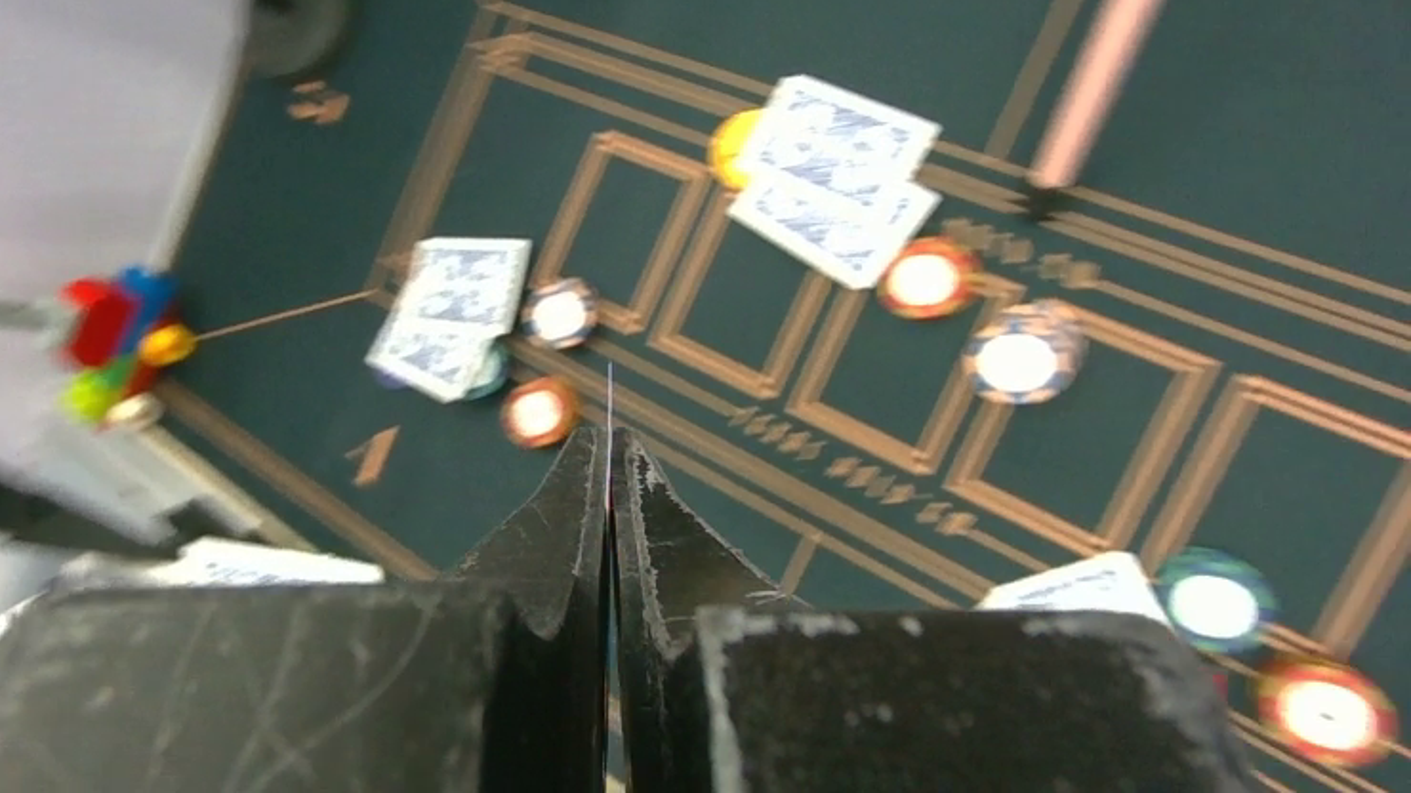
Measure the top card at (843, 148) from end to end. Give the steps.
Physical size ≈ 9.3 cm
Edges: (759, 117), (913, 174)
Size in pixels = √((913 − 759)² + (174 − 117)²) = 164 px
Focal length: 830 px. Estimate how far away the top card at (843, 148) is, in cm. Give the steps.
Depth = focal length × physical size ÷ size in pixels = 830 × 9.3 ÷ 164 = 47.1 cm
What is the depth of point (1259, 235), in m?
0.381
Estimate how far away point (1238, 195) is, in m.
0.386
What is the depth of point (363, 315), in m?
0.594
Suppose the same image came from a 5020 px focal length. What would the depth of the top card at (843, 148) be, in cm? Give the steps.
Depth = focal length × physical size ÷ size in pixels = 5020 × 9.3 ÷ 164 = 284.7 cm
